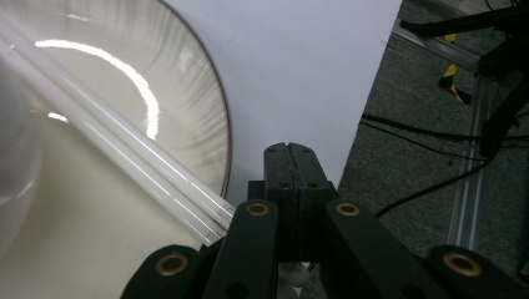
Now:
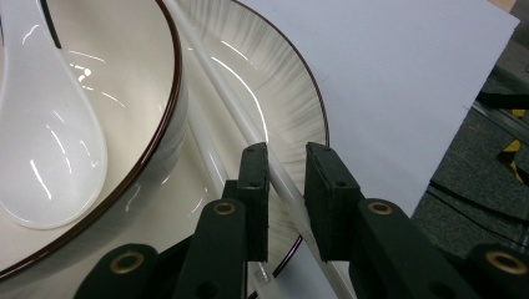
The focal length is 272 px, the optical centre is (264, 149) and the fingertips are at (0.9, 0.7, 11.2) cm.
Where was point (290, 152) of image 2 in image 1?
[189, 135]
